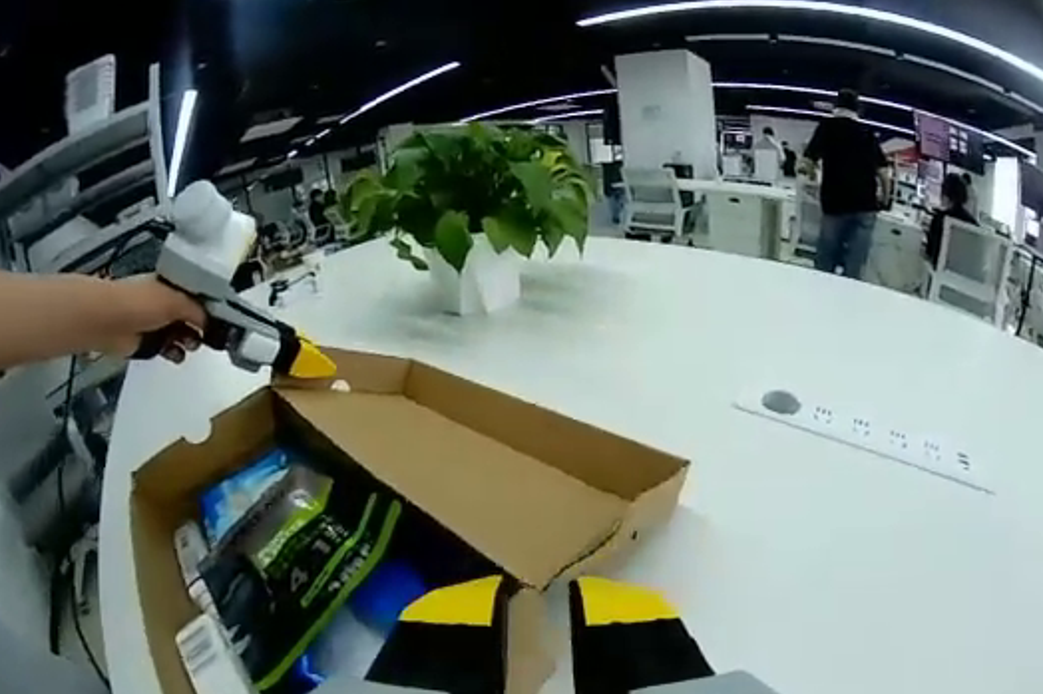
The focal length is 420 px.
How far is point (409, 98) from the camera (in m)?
4.907
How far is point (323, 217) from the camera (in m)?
5.090
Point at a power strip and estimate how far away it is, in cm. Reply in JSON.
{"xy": [785, 412], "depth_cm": 34.3}
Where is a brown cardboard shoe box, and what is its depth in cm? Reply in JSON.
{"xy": [550, 494], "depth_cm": 24.9}
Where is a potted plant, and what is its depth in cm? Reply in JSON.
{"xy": [476, 193], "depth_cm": 50.5}
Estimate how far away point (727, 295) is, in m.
0.611
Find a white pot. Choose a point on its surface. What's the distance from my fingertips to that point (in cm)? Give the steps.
Where the fingertips would meet: at (571, 567), depth ~ 12.8 cm
White pot: at (488, 285), depth ~ 61.2 cm
Ahead = object depth - fingertip depth = 61.2 - 12.8 = 48.4 cm
Right of the fingertips ~ -8.4 cm
Down from the fingertips ~ -22.3 cm
Distance = sqrt(ahead**2 + right**2 + down**2) = sqrt(48.4**2 + (-8.4)**2 + (-22.3)**2) = 53.9 cm
